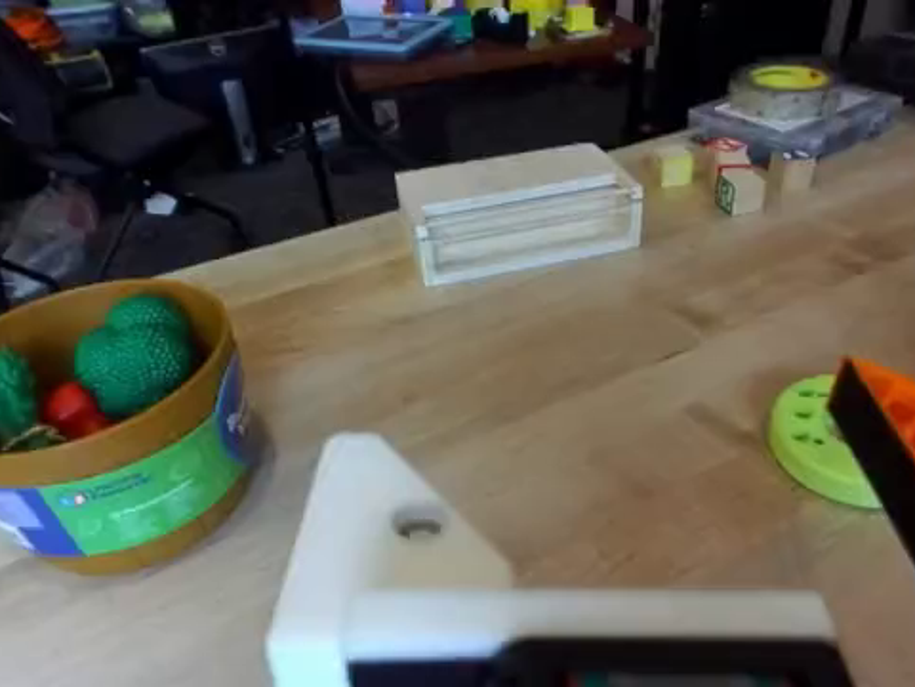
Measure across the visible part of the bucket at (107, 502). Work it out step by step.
True size: about 15.3 cm
Edges: (51, 297), (120, 571)
Apparent size = sqrt((120 - 51)^2 + (571 - 297)^2) = 283 px
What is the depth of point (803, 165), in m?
0.638
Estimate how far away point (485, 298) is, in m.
0.532
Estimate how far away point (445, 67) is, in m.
1.457
